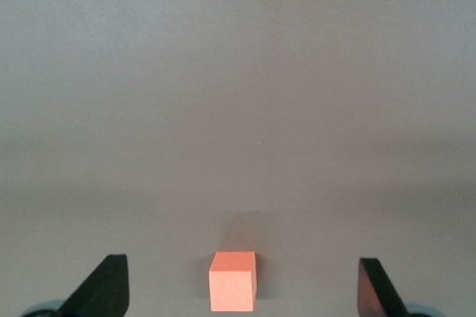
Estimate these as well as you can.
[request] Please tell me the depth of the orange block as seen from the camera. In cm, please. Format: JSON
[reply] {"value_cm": 55.1}
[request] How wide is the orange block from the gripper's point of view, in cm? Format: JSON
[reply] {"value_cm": 6.6}
